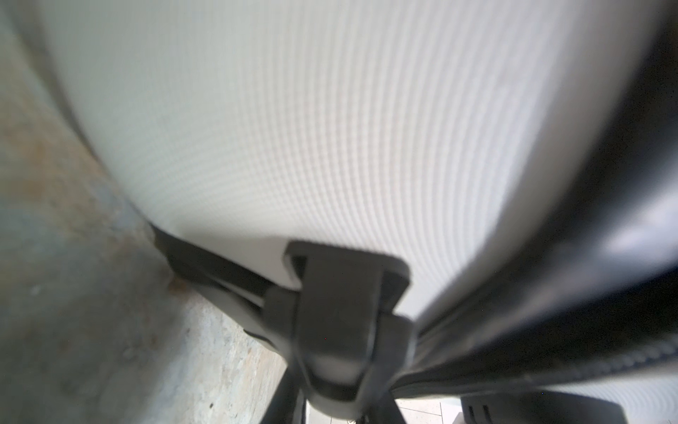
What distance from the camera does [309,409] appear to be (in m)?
0.066

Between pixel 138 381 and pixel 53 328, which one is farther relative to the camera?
pixel 138 381

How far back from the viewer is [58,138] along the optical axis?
52 millimetres

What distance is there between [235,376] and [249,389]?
0.101 feet

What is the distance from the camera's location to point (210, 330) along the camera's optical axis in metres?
0.113

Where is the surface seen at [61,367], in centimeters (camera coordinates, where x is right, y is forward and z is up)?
(-6.2, 5.5, -3.1)

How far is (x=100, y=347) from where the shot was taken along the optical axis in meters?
0.064

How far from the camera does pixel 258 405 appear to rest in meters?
0.183

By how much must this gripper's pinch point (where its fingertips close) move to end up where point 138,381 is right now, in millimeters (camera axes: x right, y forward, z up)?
(-60, -18, 4)

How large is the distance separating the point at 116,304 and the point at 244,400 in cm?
12.4

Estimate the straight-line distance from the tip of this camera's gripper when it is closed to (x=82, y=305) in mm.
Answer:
77

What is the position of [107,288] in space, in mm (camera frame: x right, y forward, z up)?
(-60, 64, -16)

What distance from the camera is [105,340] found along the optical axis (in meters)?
0.065

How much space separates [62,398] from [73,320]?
17 millimetres

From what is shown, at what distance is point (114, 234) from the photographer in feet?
0.211

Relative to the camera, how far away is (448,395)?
0.085 m

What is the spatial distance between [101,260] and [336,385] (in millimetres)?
67

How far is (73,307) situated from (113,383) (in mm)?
27

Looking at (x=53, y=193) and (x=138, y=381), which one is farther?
(x=138, y=381)

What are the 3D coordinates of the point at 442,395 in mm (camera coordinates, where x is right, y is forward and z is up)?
(43, 88, -59)

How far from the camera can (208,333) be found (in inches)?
4.40
